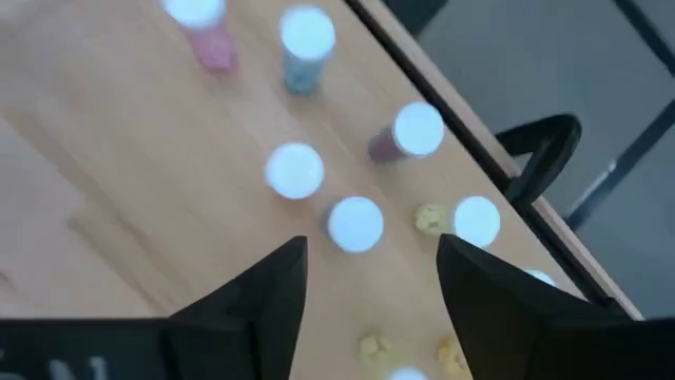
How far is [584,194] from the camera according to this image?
130.1 cm

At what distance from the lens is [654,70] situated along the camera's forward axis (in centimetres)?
136.9

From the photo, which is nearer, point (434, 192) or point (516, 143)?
point (434, 192)

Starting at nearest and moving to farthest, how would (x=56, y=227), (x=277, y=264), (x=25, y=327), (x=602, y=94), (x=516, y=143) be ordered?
(x=25, y=327) → (x=277, y=264) → (x=56, y=227) → (x=516, y=143) → (x=602, y=94)

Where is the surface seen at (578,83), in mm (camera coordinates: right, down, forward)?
(914, -416, 1311)

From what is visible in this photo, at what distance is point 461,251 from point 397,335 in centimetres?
15.9

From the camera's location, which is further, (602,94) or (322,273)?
(602,94)

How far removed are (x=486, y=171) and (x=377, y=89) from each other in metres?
0.112

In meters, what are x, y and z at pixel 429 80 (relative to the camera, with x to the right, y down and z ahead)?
(0.070, -0.089, 0.274)

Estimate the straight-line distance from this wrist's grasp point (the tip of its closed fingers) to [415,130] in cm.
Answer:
8.3

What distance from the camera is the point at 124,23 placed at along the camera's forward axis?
208 millimetres

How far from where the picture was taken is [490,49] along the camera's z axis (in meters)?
1.261

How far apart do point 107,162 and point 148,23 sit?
0.089 meters

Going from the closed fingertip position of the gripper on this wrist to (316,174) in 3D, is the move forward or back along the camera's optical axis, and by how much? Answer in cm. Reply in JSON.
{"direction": "forward", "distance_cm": 5.2}

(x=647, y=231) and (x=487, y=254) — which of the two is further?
(x=647, y=231)

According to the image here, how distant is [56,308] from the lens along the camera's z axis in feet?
0.769

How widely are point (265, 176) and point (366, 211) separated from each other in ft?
0.275

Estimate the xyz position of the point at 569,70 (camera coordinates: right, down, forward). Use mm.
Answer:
(875, -468, 1307)

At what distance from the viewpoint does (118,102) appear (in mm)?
206

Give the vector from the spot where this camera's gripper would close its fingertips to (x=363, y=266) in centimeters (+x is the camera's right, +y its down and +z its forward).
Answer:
(0.4, 3.1, 11.7)

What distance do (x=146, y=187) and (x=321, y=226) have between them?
0.359 ft

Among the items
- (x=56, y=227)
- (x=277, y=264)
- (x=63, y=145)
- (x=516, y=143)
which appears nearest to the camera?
(x=277, y=264)

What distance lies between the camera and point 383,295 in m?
0.228

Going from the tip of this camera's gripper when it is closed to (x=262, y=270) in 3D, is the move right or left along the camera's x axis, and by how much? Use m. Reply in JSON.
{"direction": "left", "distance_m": 0.029}

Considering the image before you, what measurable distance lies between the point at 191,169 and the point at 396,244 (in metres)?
0.140

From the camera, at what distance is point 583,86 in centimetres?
131.4

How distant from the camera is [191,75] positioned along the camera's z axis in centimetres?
21.4
